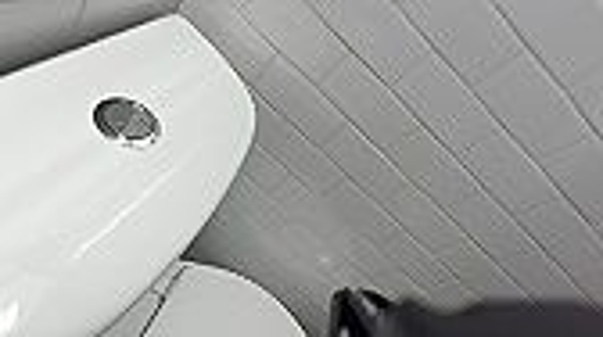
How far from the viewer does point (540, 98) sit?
1.346 ft

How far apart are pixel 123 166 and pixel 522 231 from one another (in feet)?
1.919

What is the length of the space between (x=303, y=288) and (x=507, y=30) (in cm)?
63.6

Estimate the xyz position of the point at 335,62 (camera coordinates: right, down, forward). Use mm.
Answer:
(56, -165, 463)

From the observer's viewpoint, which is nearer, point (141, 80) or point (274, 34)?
point (141, 80)

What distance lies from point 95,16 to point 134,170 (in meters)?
0.196

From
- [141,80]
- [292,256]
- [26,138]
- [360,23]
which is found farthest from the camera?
[292,256]

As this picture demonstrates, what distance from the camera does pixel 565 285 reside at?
56.2 cm

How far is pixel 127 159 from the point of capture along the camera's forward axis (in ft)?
0.908

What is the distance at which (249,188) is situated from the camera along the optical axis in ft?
2.109

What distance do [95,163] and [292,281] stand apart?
592 millimetres

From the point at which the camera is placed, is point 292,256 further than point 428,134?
Yes

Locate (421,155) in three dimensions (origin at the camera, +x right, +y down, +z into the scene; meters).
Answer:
(0.195, -0.033, 0.501)

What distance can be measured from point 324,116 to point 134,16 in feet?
0.961

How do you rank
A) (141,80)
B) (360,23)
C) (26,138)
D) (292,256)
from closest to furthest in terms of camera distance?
(26,138), (141,80), (360,23), (292,256)

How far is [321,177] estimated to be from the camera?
0.581 m

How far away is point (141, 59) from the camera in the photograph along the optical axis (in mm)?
349

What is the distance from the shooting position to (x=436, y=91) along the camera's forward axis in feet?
1.449

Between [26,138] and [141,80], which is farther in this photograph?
[141,80]

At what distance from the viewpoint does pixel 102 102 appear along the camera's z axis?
0.294 m

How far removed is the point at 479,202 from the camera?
1.699 ft

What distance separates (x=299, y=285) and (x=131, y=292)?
22.44 inches

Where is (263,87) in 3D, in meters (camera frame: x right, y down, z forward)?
(-0.053, -0.144, 0.517)
